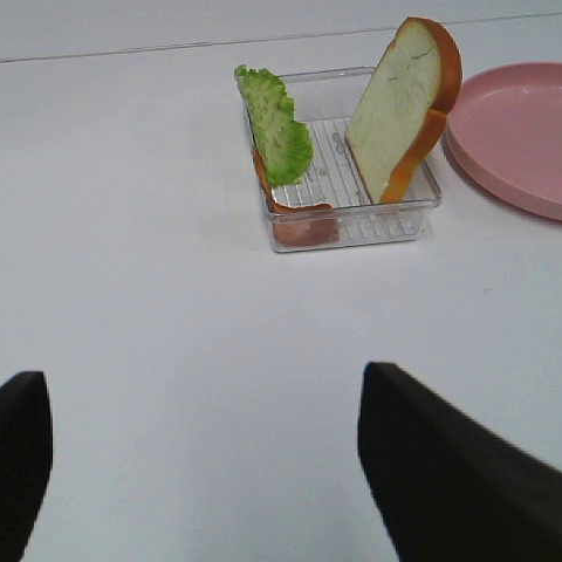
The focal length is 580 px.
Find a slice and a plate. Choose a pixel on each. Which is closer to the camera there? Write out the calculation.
Slice: at (398, 120), depth ≈ 46.5 cm
Plate: at (511, 137), depth ≈ 54.6 cm
Compare the depths: 46.5 < 54.6
Closer: slice
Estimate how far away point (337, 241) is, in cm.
47.2
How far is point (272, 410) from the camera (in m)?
0.385
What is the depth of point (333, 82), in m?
0.566
